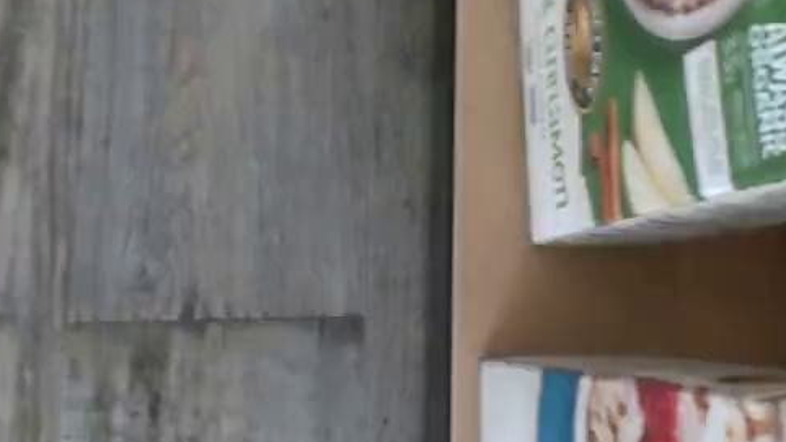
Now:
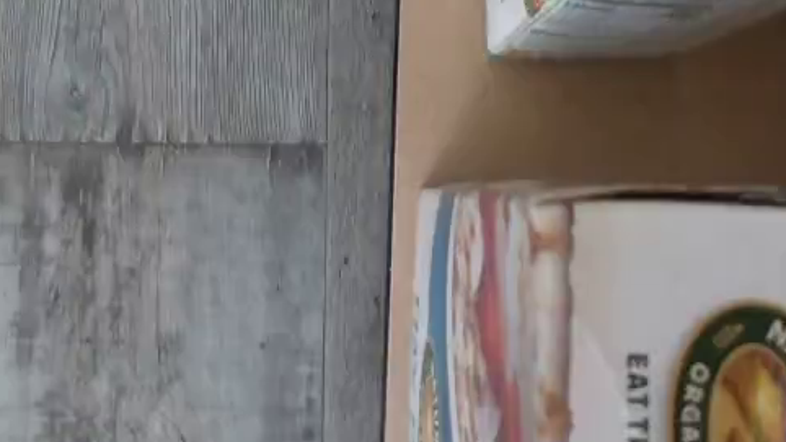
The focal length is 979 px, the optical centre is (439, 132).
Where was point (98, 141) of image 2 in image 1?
[164, 319]
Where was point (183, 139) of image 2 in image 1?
[240, 315]
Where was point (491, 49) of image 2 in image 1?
[537, 240]
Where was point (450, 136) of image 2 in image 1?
[502, 314]
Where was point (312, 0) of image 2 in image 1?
[353, 190]
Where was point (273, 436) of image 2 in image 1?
out of view
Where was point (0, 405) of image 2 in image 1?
out of view
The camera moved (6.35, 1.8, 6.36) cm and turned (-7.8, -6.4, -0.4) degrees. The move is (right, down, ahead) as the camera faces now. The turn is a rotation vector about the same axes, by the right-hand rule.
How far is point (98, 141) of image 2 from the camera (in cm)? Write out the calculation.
Match in image 1: (164, 319)
Lens distortion: small
With the camera's turn undone = (164, 319) rotated by (7.8, 6.4, 0.4) degrees = (282, 179)
Parallax in x = 282 - 98 = 184 px
Pixels from centre = 282 - 439 = -157 px
Depth = (focal length × move right - pixels from centre × move ahead) / parallax = (979 × 6.35 - (-157) × 6.36) / 184 = (6216.65 - (-998.52)) / 184 = 7215.17 / 184 = 39.2 cm
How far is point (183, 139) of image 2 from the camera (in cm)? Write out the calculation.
Match in image 1: (240, 315)
Lens distortion: small
With the camera's turn undone = (240, 315) rotated by (7.8, 6.4, 0.4) degrees = (353, 177)
Parallax in x = 353 - 183 = 170 px
Pixels from centre = 353 - 439 = -86 px
Depth = (focal length × move right - pixels from centre × move ahead) / parallax = (979 × 6.35 - (-86) × 6.36) / 170 = (6216.65 - (-546.96)) / 170 = 6763.61 / 170 = 39.8 cm
